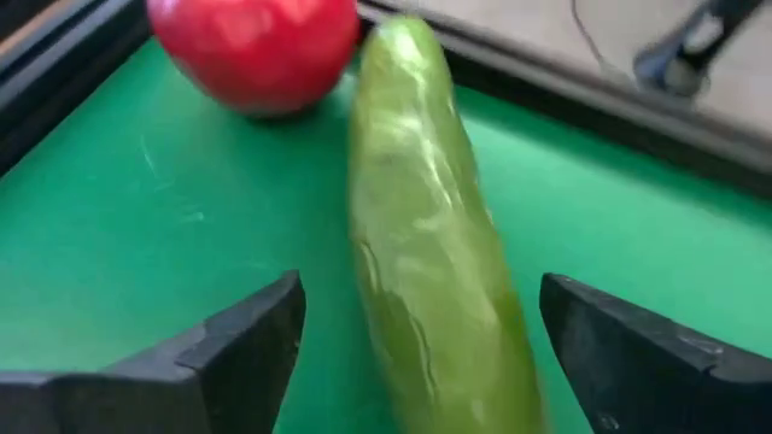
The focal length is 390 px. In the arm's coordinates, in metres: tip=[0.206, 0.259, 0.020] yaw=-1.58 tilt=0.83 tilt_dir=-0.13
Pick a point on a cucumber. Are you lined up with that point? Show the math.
Cucumber: at (430, 241)
Spot straight below the gripper: (425, 288)
Error right in the picture ≈ 0.000 m
Error up in the picture ≈ 0.011 m
Picture right, in the arm's axes = (cos(yaw), sin(yaw)) = (cos(-1.58), sin(-1.58)) = (-0.009, -1.000)
Picture up, in the arm's axes = (-sin(yaw), cos(yaw)) = (1.000, -0.009)
Move = error right × picture right + error up × picture up = 0.000 × (-0.009, -1.000) + 0.011 × (1.000, -0.009) = (0.011, 0.000) m
Goal = tip + move = (0.206, 0.259) + (0.011, 0.000) = (0.217, 0.259) m
Length of the move = √(0.011² + 0.000²) = 0.011 m
Lined up (within 0.02 m)? 0.011 < 0.02, so yes
